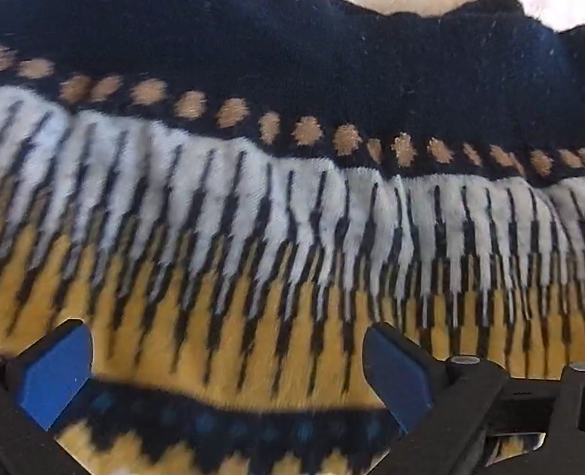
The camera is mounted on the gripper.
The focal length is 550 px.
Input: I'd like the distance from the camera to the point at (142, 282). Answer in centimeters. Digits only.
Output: 16.1
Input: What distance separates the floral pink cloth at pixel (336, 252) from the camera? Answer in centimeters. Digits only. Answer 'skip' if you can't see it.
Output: skip
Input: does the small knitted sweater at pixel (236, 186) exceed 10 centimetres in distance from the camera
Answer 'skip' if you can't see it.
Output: Yes.
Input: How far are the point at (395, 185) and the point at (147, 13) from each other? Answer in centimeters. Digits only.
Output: 10.8
